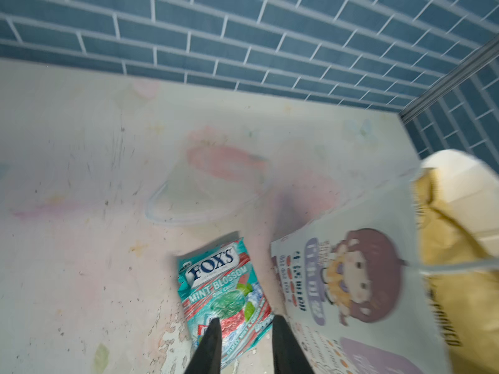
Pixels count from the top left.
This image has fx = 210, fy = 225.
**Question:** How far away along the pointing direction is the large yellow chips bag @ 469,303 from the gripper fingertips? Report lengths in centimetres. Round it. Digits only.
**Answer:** 7

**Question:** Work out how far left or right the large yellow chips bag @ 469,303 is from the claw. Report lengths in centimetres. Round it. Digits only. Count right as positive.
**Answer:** 21

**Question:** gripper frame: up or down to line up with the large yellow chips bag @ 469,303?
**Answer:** down

